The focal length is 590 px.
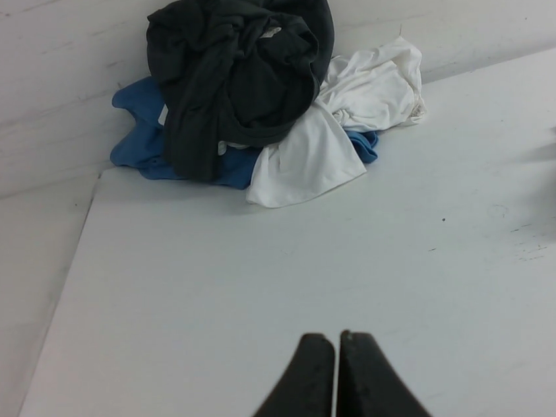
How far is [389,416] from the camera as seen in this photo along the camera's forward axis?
81 mm

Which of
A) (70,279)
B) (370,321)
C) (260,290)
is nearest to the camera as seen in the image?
(370,321)

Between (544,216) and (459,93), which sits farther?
(459,93)

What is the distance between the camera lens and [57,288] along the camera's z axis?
699mm

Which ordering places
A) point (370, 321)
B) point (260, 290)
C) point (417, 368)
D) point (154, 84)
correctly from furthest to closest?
point (154, 84) > point (260, 290) > point (370, 321) > point (417, 368)

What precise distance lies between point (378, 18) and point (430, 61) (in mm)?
102

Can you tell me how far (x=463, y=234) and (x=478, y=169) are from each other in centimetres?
11.4

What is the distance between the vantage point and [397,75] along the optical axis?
767 millimetres

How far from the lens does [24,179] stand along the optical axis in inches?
36.92

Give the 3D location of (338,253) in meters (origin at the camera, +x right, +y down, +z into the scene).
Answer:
(0.061, 0.046, 0.597)

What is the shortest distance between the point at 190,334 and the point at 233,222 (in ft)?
0.572

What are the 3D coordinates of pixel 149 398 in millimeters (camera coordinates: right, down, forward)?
(-109, 162, 512)

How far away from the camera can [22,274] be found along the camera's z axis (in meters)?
0.743

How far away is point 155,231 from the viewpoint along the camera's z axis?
0.732 m

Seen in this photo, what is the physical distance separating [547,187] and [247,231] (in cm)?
32.3

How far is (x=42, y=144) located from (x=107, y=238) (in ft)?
0.804

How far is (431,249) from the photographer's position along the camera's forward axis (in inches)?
22.16

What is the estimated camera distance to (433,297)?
0.511 m

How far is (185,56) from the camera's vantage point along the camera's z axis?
763 mm

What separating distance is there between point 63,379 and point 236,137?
323mm

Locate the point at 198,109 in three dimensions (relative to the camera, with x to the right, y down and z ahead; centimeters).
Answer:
(-9.7, -12.1, 74.3)

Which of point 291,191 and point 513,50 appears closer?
point 291,191

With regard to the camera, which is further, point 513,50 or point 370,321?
point 513,50
